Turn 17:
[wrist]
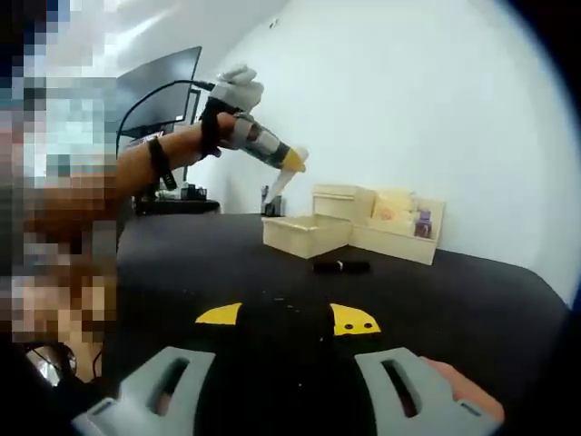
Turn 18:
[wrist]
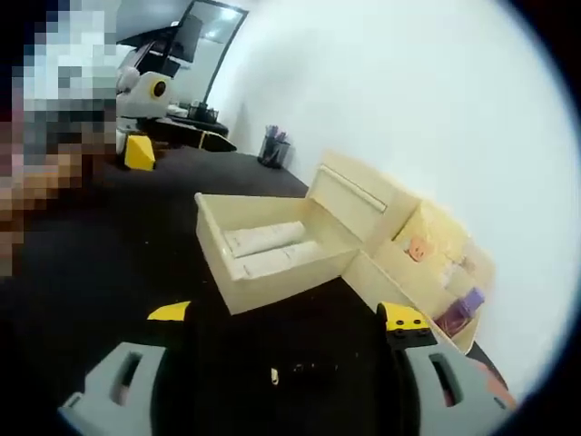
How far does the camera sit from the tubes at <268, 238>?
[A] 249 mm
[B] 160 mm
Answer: [A]
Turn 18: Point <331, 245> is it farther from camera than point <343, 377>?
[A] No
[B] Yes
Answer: [B]
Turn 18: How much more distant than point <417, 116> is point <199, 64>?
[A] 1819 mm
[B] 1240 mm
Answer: [B]
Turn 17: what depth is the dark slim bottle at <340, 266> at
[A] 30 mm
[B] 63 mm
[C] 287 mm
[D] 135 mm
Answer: [C]
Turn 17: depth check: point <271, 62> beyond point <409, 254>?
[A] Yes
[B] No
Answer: [A]
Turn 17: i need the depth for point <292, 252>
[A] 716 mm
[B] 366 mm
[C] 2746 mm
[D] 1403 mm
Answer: [B]
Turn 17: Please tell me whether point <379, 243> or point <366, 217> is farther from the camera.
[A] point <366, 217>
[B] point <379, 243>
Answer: [A]
